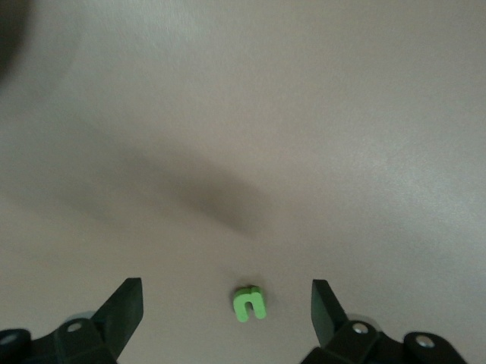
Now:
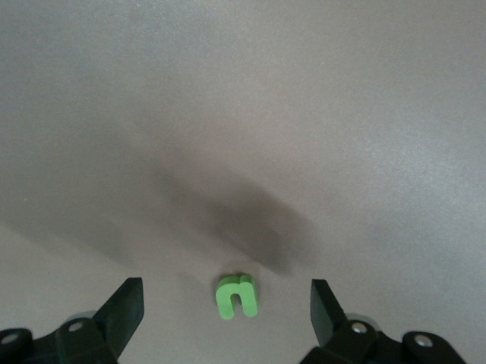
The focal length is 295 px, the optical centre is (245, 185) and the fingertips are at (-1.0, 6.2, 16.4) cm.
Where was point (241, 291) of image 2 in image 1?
[252, 299]
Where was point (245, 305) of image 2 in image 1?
[256, 310]
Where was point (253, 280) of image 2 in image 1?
[260, 290]
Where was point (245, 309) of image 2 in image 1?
[256, 312]
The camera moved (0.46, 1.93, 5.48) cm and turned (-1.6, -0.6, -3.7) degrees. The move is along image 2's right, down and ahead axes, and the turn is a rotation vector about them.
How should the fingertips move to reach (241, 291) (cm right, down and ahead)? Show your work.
In image 1: (252, 299)
Lens distortion: small
Corrected for the turn = (252, 299) rotated by (1.6, 0.6, 3.7) degrees = (248, 290)
Disparity in x = 248 − 241 = 7 px, too small to triangulate
Depth ≈ 17.0 cm
Right of the camera = (x − centre x) × depth ÷ focal length = (241 − 245) × 17.0 ÷ 295 = -0.2 cm
Down from the camera = (y − centre y) × depth ÷ focal length = (291 − 185) × 17.0 ÷ 295 = 6.1 cm
Offset = (right, down, depth) − fingertips = (-0.2, 6.1, 17.0) − (-1.0, 6.2, 16.4) = (0.8, -0.1, 0.6) cm
Would the fingertips close on that exact spot? maybe
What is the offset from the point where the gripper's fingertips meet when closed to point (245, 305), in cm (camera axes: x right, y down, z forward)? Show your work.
In image 1: (256, 310)
Lens distortion: small
Corrected for the turn = (256, 310) rotated by (1.6, 0.6, 3.7) degrees = (251, 301)
Disparity in x = 251 − 245 = 6 px, too small to triangulate
Depth ≈ 17.2 cm
Right of the camera = (x − centre x) × depth ÷ focal length = (245 − 245) × 17.2 ÷ 295 = 0.0 cm
Down from the camera = (y − centre y) × depth ÷ focal length = (305 − 185) × 17.2 ÷ 295 = 7.0 cm
Offset = (right, down, depth) − fingertips = (0.0, 7.0, 17.2) − (-1.0, 6.2, 16.4) = (1.0, 0.8, 0.8) cm
Would the fingertips close on that exact spot? maybe
